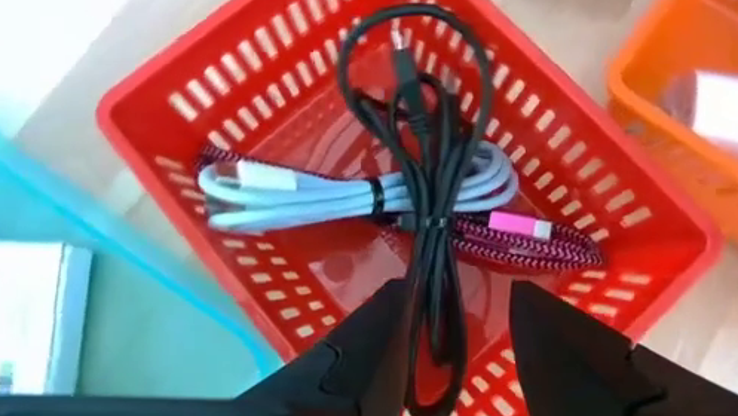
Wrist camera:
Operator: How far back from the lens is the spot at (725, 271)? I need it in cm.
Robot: I'd say 18 cm.
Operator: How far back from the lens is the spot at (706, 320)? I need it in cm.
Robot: I'd say 17 cm.
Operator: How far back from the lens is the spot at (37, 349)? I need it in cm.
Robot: I'd say 17 cm.
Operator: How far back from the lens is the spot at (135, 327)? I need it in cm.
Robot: I'd say 19 cm.
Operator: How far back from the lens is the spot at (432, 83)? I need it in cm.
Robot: I'd say 16 cm.
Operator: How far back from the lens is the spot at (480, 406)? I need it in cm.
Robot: I'd say 14 cm.
